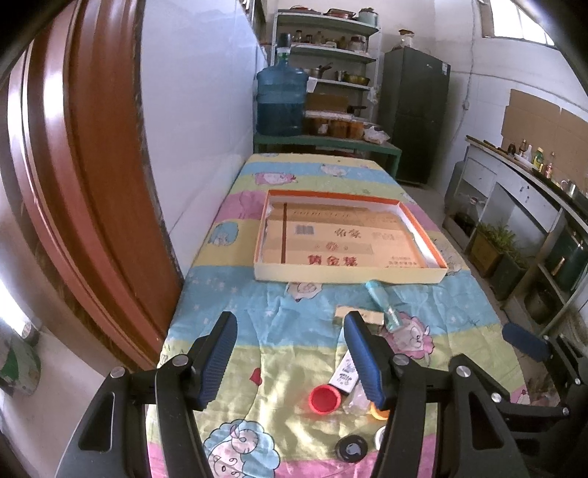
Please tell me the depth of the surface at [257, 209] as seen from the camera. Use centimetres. 45.3 cm
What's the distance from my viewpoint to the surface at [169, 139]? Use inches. 8.8 in
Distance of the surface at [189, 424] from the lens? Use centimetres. 4.5 cm
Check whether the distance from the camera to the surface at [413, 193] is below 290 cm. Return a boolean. true
